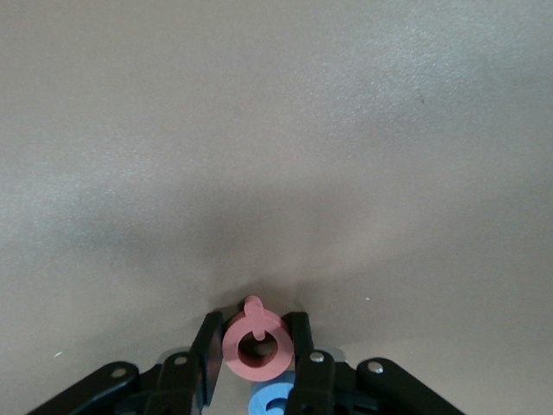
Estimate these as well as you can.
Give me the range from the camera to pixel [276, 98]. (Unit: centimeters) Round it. approx. 14 centimeters
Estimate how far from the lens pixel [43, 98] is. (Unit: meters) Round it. approx. 0.14 meters
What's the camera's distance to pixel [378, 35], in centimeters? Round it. approx. 14 centimeters
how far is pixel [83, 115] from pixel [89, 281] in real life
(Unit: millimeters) approx. 76 millimeters
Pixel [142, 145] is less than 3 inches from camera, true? no
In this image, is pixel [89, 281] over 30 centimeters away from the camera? no
